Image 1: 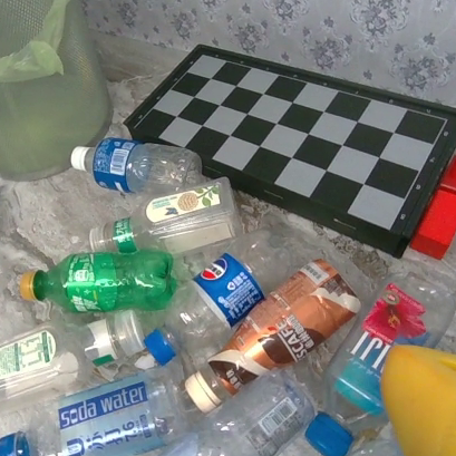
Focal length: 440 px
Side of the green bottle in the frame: left.
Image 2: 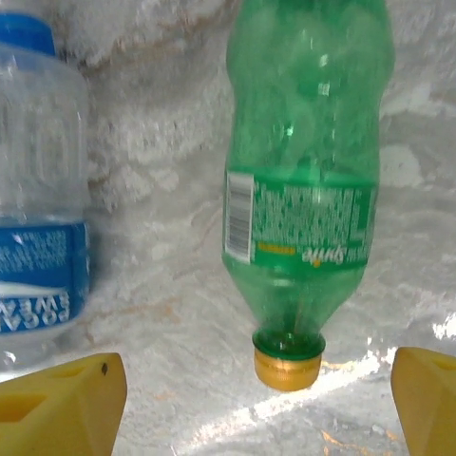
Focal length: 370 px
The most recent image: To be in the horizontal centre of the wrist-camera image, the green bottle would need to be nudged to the left.
